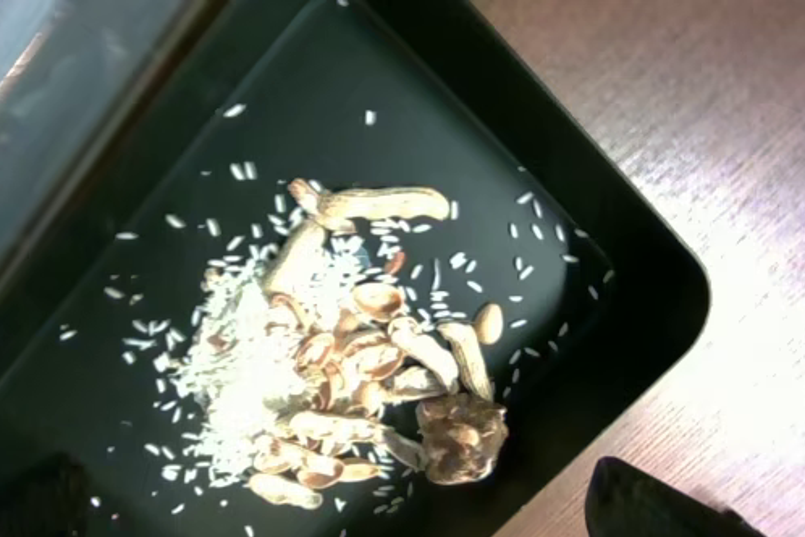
What is the lateral distance, with direction, from the gripper tips to the black tray seen at 316,62?
left by 8 mm
To aim at the black tray seen at 316,62, must I shift up or down in what my camera sees?
up
Would the hand remain short of the black tray seen at 316,62 following a 340 mm forward move along its axis? Yes or no?
no
